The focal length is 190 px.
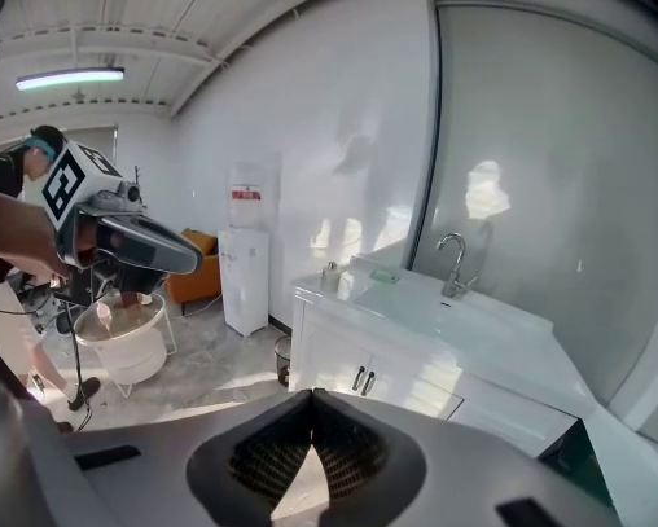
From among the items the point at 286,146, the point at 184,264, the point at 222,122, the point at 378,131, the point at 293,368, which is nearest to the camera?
the point at 184,264

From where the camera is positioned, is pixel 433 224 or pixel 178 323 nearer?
pixel 433 224

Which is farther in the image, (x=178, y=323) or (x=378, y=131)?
(x=178, y=323)

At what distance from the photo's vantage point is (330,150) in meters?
1.10

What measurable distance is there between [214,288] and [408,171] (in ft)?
6.46

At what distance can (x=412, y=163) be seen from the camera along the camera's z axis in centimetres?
85.3

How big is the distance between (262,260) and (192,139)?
2537 mm

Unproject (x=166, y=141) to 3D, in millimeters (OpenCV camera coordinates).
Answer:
(-2891, -2368, 2710)

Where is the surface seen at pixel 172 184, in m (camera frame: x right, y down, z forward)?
(-2.844, -1.577, 2.972)

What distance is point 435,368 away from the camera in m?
0.45

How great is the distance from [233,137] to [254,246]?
1.22 meters

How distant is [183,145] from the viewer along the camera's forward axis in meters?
2.61

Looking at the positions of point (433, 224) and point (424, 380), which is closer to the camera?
point (424, 380)

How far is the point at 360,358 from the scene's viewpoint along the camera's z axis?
23.10 inches

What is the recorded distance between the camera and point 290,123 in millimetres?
1239

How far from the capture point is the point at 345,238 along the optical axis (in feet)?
3.67

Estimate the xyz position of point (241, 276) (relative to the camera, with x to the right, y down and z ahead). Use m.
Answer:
(-0.644, 0.085, 1.362)

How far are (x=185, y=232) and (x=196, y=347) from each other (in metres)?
1.97

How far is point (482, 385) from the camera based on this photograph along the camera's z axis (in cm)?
37.1

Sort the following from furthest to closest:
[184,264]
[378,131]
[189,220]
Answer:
[189,220], [378,131], [184,264]

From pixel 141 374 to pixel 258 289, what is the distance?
3.398 feet

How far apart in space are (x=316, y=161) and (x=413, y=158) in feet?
1.89

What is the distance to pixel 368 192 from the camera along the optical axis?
1.00 meters
